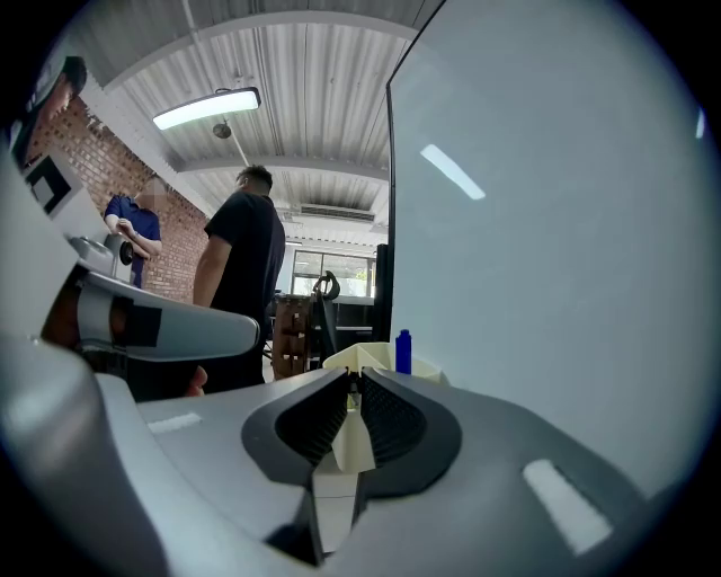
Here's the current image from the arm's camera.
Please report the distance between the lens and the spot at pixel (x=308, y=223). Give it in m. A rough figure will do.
Close to 3.1 m.
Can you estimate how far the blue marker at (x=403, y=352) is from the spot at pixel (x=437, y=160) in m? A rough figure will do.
That's roughly 0.2 m.
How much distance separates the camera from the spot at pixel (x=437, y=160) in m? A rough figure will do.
About 0.2 m from the camera.
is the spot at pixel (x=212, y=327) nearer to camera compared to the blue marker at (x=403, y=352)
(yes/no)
yes
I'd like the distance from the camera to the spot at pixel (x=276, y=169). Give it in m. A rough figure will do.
Somewhere near 1.9 m.
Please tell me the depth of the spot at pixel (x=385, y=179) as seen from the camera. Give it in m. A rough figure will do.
It's about 2.1 m away.
